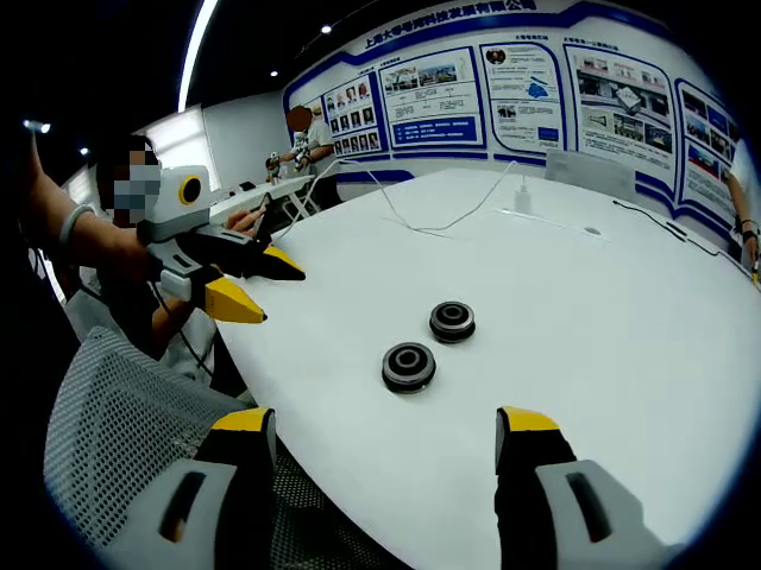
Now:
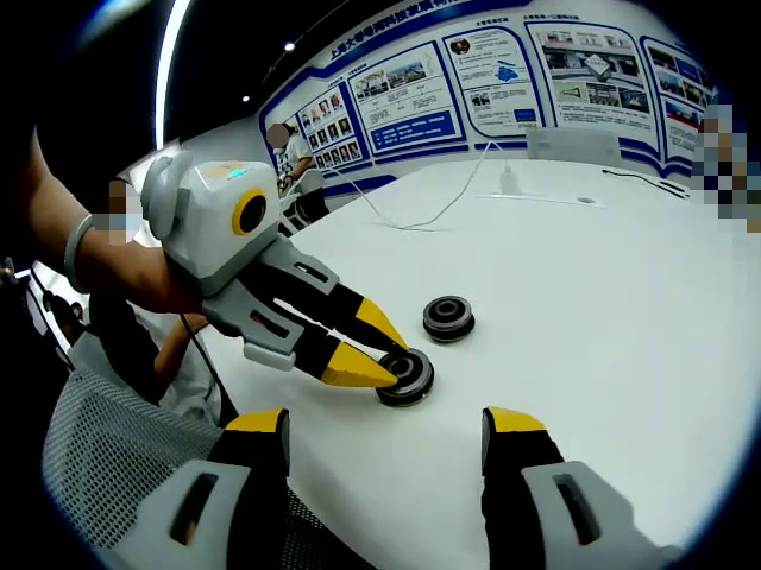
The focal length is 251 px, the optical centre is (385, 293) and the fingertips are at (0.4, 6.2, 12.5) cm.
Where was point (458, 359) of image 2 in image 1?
[459, 358]
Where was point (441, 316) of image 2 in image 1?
[447, 318]
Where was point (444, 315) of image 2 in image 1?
[449, 318]
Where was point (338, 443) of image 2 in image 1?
[340, 418]
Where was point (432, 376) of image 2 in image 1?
[434, 370]
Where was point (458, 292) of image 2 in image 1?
[463, 298]
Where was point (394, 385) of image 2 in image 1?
[399, 373]
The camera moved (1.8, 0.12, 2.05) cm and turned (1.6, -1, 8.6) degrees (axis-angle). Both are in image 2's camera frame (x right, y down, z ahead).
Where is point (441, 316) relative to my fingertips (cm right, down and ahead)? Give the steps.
Same point in image 1: (447, 318)
Lens distortion: too large to triangulate
Estimated depth ≈ 20.2 cm
Right of the camera = (x − centre x) × depth ÷ focal length = (441 − 385) × 20.2 ÷ 251 = 4.5 cm
Down from the camera = (y − centre y) × depth ÷ focal length = (316 − 293) × 20.2 ÷ 251 = 1.9 cm
Offset = (right, down, depth) − fingertips = (4.5, 1.9, 20.2) − (0.4, 6.2, 12.5) = (4.1, -4.3, 7.7) cm
If I closed now, would that point be between the fingertips? no
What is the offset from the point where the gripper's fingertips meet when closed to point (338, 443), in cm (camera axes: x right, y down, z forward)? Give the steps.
Same point in image 1: (340, 418)
Lens distortion: too large to triangulate
Estimated depth ≈ 15.1 cm
Right of the camera ≈ -3.3 cm
Down from the camera ≈ 10.5 cm
Offset = (right, down, depth) − fingertips = (-3.3, 10.5, 15.1) − (0.4, 6.2, 12.5) = (-3.7, 4.3, 2.6) cm
If I closed now, would that point be between the fingertips? no
